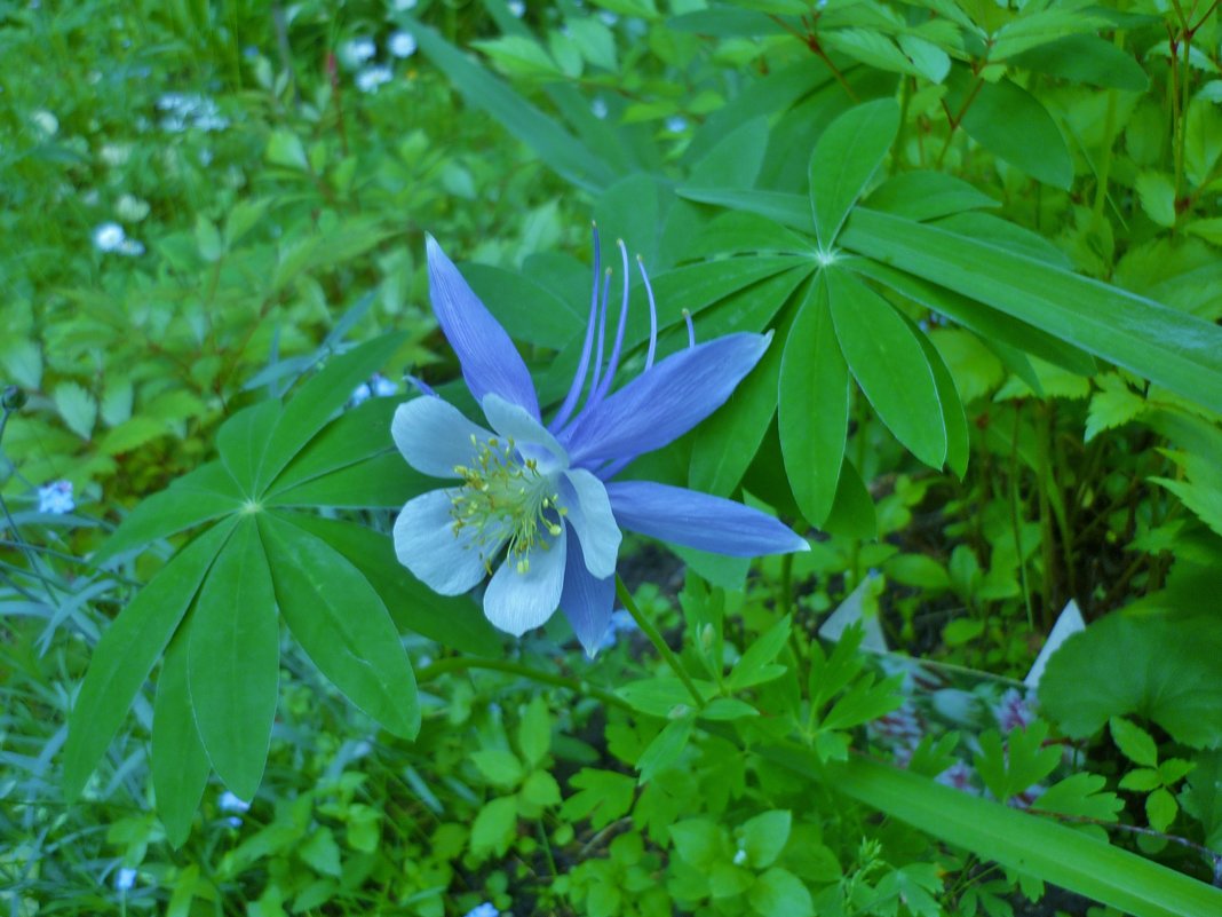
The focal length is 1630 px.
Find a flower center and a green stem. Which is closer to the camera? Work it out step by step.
Flower center: at (505, 504), depth ≈ 30.0 cm
Green stem: at (516, 670), depth ≈ 35.3 cm
Depths: 30.0 < 35.3
Closer: flower center
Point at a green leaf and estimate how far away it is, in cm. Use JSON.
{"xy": [132, 655], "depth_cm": 31.4}
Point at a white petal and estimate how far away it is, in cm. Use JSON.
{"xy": [526, 590], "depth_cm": 29.6}
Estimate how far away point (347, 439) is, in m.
0.330
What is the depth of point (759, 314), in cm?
31.2
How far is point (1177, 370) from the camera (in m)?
0.290
